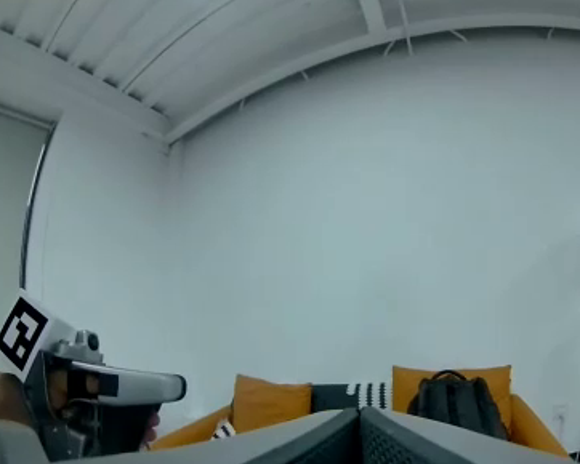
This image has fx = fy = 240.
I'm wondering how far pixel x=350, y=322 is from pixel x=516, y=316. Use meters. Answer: The 3D distance between pixel x=516, y=316 and pixel x=350, y=322 comes to 0.84 m.
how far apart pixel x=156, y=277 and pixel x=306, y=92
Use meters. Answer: Measured point to point, pixel x=156, y=277 and pixel x=306, y=92 are 1.79 m apart.
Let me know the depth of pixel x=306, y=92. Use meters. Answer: The range from the camera to pixel x=306, y=92 is 1.74 m.
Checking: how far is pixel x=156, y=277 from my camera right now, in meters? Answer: The distance between the lens and pixel x=156, y=277 is 1.94 m.
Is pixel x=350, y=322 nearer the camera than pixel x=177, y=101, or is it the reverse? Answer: Of pixel x=350, y=322 and pixel x=177, y=101, the lower depth value goes to pixel x=350, y=322.
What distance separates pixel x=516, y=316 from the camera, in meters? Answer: Judging by eye, pixel x=516, y=316 is 0.73 m from the camera.
